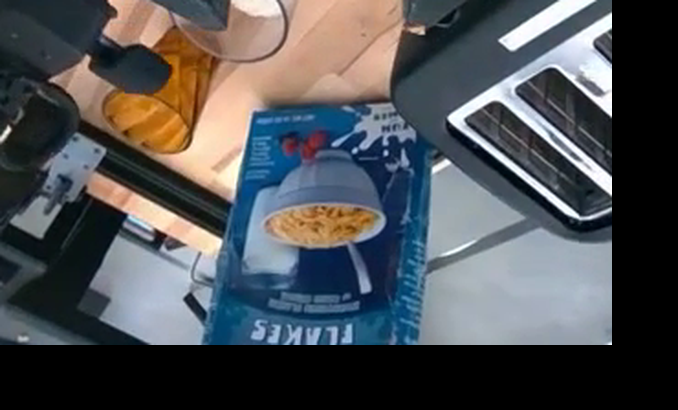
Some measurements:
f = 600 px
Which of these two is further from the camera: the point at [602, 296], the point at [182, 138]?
the point at [602, 296]

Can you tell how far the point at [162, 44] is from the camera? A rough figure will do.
0.60 meters

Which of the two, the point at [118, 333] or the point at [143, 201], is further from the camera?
the point at [118, 333]

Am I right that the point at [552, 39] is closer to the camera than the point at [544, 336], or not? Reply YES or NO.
YES

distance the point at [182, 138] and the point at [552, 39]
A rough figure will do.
0.38 meters

